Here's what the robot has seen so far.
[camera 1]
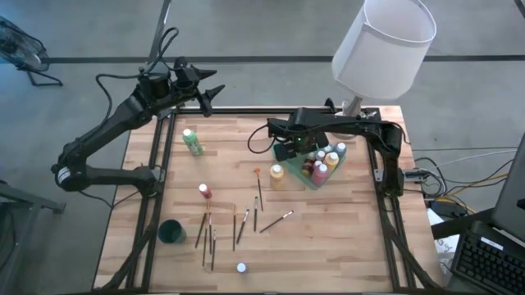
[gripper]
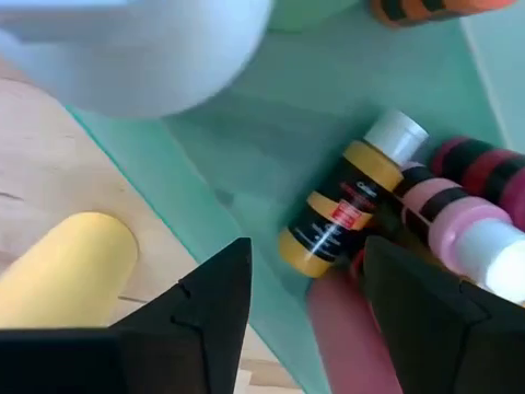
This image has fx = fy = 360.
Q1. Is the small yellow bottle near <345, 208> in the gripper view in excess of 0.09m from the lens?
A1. yes

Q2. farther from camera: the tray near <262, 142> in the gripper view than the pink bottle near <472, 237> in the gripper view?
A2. yes

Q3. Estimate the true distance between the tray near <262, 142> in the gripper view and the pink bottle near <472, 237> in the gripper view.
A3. approximately 0.118m

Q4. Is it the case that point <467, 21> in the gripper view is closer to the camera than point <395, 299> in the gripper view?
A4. no

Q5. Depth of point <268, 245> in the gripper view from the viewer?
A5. approximately 0.226m

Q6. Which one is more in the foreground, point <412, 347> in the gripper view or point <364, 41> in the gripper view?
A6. point <412, 347> in the gripper view

